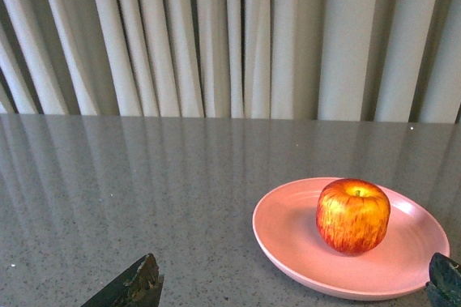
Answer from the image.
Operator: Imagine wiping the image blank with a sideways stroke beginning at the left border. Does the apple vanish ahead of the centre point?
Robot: No
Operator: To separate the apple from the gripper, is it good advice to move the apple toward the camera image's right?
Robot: Yes
